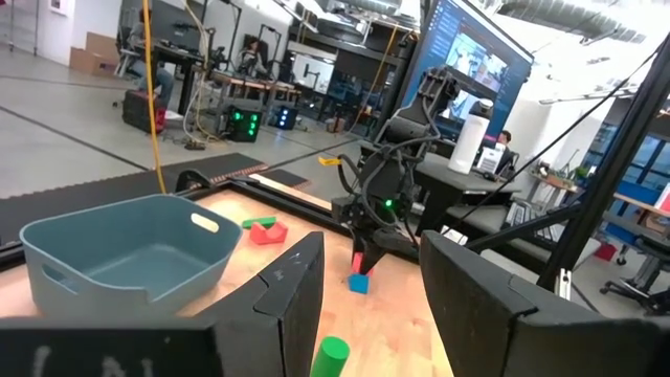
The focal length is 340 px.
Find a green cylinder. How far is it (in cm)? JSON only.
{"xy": [333, 349], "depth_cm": 32.4}
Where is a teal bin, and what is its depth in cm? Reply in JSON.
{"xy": [127, 258], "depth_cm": 43.6}
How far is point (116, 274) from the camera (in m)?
0.406
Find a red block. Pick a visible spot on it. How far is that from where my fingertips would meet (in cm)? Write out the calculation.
Where the fingertips would meet: pixel (369, 251), depth ≈ 11.0 cm
Red block: pixel (264, 236), depth ≈ 59.6 cm
Ahead = object depth − fingertip depth = 59.6 − 11.0 = 48.6 cm
Right of the fingertips ≈ -13.9 cm
Down from the fingertips ≈ 5.9 cm
Total distance = √(ahead² + right² + down²) = √(48.6² + (-13.9)² + 5.9²) = 50.9 cm
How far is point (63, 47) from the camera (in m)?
4.910
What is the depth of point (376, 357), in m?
0.419
